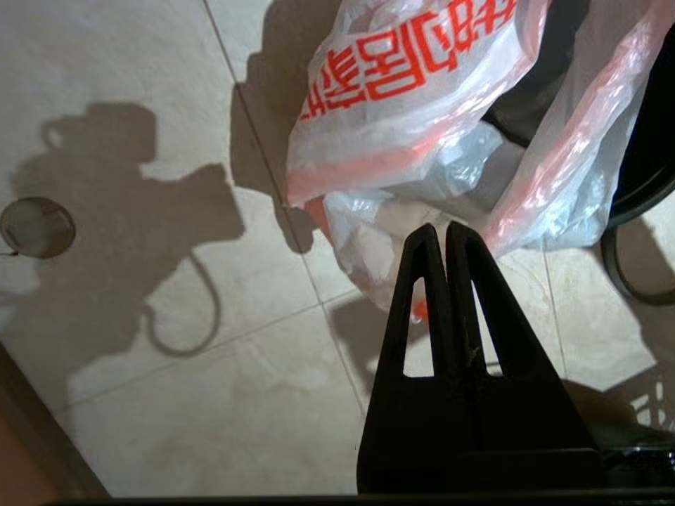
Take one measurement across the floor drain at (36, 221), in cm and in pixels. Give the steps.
True span ≈ 6.0 cm
Edges: (36, 197), (36, 257)
Span in pixels = 257 - 197 = 60 px
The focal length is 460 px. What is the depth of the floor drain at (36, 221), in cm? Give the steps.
Distance = focal length * true span / span in pixels = 460 * 6.0 / 60 = 46.0 cm
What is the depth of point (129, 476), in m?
0.536
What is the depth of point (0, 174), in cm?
41.6
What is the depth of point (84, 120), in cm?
42.1
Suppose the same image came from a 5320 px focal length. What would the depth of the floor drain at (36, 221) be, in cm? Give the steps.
Distance = focal length * true span / span in pixels = 5320 * 6.0 / 60 = 532.0 cm
